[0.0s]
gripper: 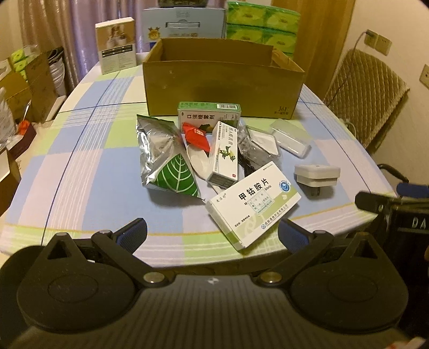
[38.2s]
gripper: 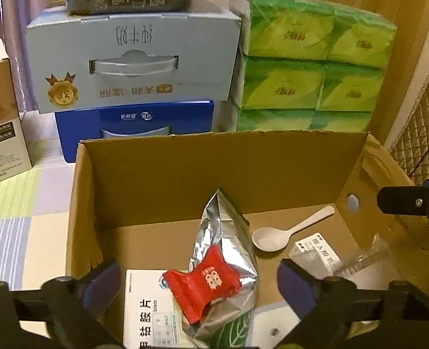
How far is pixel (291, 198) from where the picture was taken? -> Roughly 39.9 cm.
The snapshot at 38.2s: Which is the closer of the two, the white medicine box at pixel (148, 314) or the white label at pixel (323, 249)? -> The white medicine box, I think.
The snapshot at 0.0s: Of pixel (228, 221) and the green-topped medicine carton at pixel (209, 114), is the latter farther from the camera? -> Yes.
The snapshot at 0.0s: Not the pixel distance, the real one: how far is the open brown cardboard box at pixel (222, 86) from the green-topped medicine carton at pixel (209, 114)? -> About 7.3 cm, straight-line.
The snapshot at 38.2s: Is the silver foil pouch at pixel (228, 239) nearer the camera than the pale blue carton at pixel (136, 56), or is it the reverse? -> Going with the silver foil pouch.
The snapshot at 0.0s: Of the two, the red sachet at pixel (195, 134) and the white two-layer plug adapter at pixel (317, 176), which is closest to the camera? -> Looks like the white two-layer plug adapter.
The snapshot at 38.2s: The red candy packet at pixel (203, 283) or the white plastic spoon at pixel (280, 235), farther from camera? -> The white plastic spoon, by depth.
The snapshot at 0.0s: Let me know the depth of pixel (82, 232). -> Pixel (82, 232) sits about 22.7 cm away.
